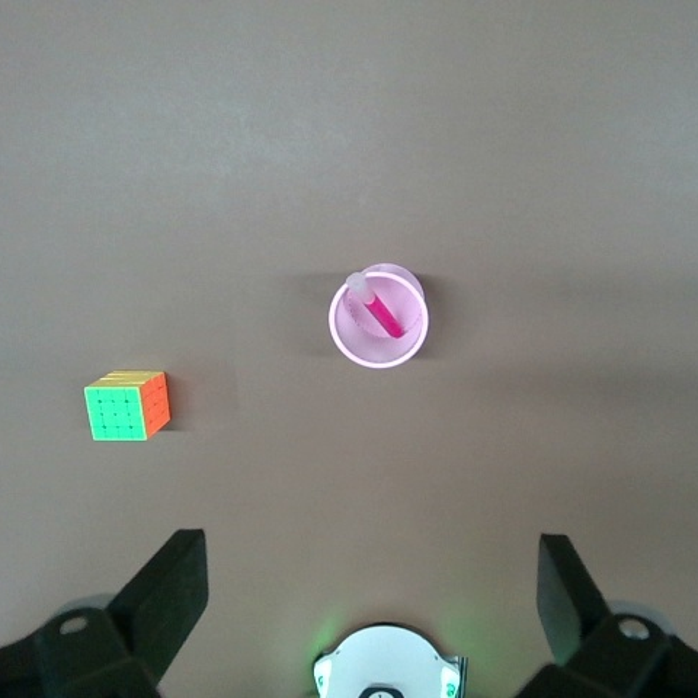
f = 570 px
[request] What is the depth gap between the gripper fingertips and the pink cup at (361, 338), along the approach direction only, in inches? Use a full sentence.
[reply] In the pointing direction, the distance still to close between the jaws and the pink cup at (361, 338) is 16.7 in.
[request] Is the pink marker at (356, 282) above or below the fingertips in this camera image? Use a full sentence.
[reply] In the camera image, the pink marker at (356, 282) is above the fingertips.
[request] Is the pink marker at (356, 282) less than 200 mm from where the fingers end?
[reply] no
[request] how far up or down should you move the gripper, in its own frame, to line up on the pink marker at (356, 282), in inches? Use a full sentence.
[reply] The up/down offset of the pink marker at (356, 282) from the tool axis, in the end effector's frame, is 3.8 in up.
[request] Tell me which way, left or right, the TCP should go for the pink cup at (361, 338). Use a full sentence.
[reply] Aligning the TCP with the pink cup at (361, 338) requires a shift to the left.
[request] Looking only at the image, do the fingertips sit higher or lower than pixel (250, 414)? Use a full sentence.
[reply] The fingertips are lower in the image.
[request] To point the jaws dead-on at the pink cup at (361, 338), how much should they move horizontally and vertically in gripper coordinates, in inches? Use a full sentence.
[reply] The alignment correction needed for the pink cup at (361, 338) in the tool frame is 1.5 in left and 1.7 in up.
